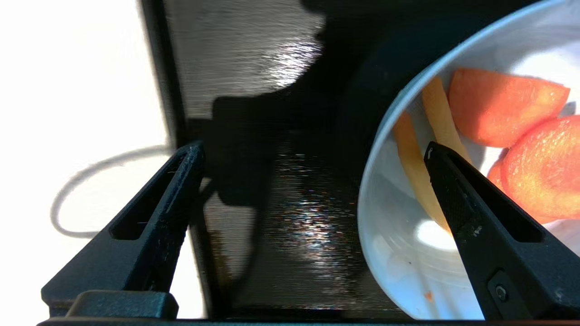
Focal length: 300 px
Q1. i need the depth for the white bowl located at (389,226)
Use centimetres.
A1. Looks like 13.2 centimetres.

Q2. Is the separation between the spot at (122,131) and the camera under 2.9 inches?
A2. Nope.

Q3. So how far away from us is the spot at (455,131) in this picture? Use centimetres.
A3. Depth: 11.9 centimetres.

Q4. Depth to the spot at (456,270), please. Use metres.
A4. Estimated at 0.133 metres.

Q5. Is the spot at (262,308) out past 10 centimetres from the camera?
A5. Yep.

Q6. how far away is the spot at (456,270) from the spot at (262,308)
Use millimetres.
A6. About 118 millimetres apart.

